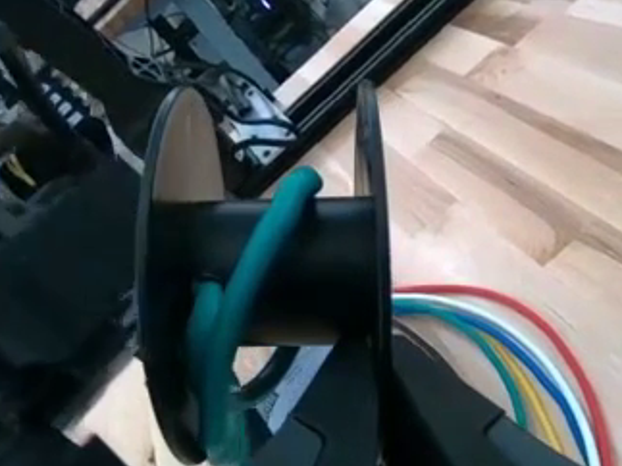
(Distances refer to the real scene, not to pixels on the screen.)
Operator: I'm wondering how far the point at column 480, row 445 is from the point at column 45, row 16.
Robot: About 20.0 in.
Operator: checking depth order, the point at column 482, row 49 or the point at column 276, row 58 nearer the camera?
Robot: The point at column 482, row 49.
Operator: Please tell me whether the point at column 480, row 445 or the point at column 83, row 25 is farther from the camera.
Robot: The point at column 83, row 25.
